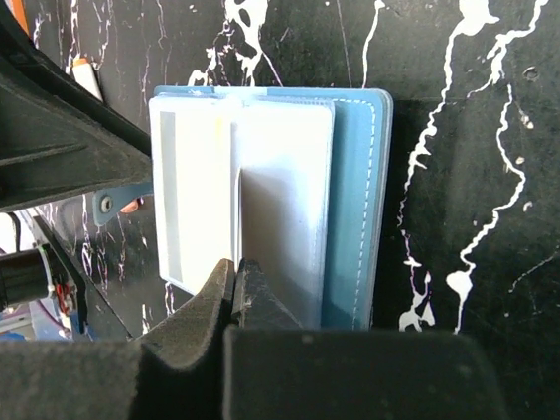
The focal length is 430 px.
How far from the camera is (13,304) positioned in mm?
474

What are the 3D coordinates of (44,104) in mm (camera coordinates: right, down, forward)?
(-100, -45, 177)

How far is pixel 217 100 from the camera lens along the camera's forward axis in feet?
0.563

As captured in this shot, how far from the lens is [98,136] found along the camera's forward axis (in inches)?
7.51

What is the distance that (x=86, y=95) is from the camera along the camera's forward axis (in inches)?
8.18

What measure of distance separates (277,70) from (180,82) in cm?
7.6

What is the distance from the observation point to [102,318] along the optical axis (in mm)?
410

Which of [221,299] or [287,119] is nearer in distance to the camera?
[221,299]

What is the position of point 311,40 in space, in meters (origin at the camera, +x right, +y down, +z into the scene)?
(0.010, -0.058, 0.148)

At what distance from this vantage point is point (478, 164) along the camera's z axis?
0.112 metres

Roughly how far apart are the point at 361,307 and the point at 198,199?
9.2 cm

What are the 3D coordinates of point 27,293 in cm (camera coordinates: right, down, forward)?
(-29.4, 9.7, 48.2)

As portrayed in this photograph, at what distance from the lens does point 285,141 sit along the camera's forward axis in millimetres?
139

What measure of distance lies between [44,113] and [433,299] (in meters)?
0.171

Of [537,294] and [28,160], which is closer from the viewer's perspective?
[537,294]

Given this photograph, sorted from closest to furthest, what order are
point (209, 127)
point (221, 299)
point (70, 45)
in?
1. point (221, 299)
2. point (209, 127)
3. point (70, 45)

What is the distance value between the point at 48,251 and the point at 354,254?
18.96 inches

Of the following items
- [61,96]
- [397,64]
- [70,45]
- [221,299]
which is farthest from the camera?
[70,45]

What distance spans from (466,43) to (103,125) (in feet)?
0.537

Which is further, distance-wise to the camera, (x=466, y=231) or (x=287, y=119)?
(x=287, y=119)

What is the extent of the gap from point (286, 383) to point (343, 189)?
3.91 inches

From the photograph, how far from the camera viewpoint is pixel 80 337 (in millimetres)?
478

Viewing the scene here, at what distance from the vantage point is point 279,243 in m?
0.147
